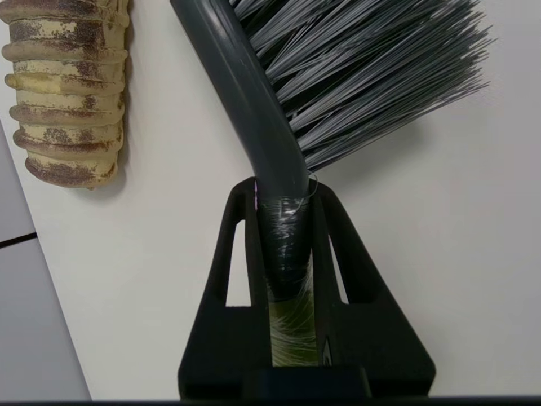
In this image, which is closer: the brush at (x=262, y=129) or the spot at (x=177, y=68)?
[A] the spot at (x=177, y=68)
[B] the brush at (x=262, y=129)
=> B
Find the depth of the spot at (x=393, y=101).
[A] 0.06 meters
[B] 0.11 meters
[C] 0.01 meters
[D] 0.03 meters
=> B
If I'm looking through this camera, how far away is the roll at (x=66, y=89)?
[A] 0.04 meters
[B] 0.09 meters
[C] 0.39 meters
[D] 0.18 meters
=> D
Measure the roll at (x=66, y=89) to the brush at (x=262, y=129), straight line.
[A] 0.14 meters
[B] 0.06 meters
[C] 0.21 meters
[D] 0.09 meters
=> A
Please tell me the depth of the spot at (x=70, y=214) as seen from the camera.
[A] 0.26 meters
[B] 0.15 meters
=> A
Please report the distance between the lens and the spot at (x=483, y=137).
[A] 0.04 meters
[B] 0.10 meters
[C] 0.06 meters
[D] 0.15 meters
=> D
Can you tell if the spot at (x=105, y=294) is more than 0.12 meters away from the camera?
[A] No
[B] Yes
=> B
